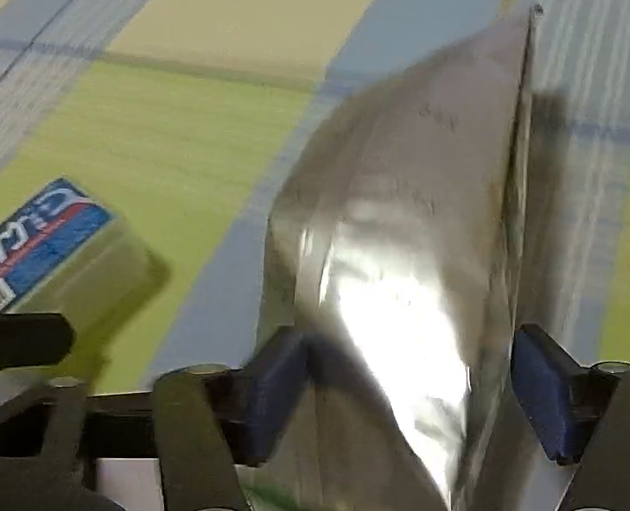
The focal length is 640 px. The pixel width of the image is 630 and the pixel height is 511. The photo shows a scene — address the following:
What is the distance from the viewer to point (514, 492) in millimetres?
176

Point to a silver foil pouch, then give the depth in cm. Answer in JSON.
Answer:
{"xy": [414, 192], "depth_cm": 12.5}

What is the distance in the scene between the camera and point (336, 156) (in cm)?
14.3

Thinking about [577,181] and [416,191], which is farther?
[577,181]

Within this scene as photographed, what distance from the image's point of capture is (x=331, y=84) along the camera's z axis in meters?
0.292

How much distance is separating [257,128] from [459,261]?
19.1 cm

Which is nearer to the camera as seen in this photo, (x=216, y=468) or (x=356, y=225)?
(x=216, y=468)

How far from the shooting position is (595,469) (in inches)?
2.65

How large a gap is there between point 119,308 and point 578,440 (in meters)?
0.193

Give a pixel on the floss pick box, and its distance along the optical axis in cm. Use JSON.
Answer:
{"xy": [34, 252], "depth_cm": 21.7}

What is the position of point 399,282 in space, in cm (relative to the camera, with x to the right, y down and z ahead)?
(1.5, 0.5, 11.6)

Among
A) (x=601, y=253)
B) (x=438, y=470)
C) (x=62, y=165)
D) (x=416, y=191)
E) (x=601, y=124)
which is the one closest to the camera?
(x=438, y=470)

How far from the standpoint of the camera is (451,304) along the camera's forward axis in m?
0.109

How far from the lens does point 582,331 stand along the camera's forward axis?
0.198m

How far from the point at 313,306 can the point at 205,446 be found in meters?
0.047

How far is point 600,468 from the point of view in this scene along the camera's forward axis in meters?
0.067

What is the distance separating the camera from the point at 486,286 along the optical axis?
0.108 metres

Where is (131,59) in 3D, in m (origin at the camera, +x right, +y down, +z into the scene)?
(-0.105, -0.107, 0.342)

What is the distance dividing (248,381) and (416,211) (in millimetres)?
46
